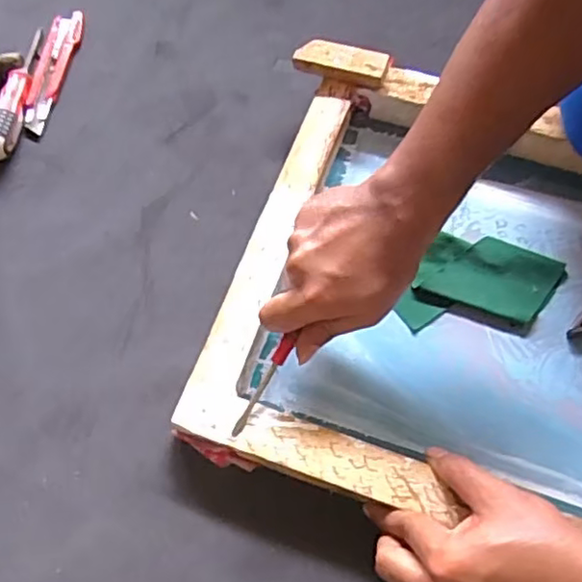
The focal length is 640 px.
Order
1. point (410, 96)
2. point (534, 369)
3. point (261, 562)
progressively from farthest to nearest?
1. point (410, 96)
2. point (534, 369)
3. point (261, 562)

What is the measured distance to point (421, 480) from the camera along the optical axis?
0.447 metres

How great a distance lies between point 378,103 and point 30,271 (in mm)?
344

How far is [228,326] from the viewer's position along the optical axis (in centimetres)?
49.4

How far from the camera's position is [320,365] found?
51.5cm

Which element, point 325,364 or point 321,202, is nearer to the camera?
point 321,202

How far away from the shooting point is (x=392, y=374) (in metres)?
0.515

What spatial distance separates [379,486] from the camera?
0.446 metres

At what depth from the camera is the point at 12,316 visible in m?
0.536

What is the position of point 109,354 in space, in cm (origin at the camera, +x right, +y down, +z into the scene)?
(-15.0, 5.2, 52.9)

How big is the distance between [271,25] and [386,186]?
1.067 ft

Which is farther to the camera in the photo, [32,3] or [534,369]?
[32,3]

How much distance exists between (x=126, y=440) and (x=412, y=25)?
1.614ft

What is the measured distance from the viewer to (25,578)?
1.479ft

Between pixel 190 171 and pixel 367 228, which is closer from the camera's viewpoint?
pixel 367 228

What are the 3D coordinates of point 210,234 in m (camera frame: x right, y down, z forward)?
(-0.073, -0.051, 0.575)

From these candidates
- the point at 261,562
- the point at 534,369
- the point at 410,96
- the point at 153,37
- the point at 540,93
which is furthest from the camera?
the point at 153,37

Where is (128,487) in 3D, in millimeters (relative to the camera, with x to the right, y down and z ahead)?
(-122, 147, 483)

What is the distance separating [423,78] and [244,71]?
17.9cm

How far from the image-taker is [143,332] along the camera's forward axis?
538 mm

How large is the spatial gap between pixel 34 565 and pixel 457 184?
394 mm

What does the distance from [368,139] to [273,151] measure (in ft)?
0.291

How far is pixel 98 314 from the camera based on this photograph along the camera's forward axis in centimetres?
54.3
